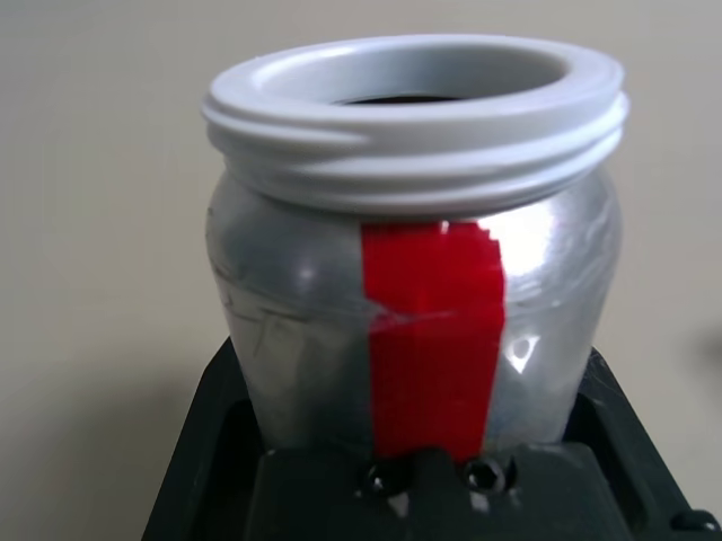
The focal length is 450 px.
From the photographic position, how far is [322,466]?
0.061 meters

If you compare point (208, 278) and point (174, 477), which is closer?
point (174, 477)

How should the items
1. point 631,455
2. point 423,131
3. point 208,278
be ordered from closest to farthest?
1. point 423,131
2. point 631,455
3. point 208,278

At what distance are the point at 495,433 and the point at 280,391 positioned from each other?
0.107ft

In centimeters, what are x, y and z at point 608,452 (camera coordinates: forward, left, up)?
(7.4, -4.1, -3.0)

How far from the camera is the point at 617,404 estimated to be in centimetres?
8.0

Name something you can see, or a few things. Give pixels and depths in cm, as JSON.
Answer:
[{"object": "bottle", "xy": [417, 283], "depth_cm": 5.5}]

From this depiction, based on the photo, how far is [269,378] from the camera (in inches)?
2.68

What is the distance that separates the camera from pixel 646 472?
0.069 m

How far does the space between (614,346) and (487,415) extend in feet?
0.496

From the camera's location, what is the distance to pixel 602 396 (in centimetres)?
8.1

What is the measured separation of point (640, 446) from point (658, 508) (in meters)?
0.011

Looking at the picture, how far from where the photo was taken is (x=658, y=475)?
0.226 ft

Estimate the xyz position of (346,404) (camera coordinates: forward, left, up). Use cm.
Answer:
(6.2, 0.2, -1.8)

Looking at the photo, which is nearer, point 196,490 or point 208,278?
point 196,490

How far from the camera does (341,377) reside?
6.0cm

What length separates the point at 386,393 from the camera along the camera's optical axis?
60 mm
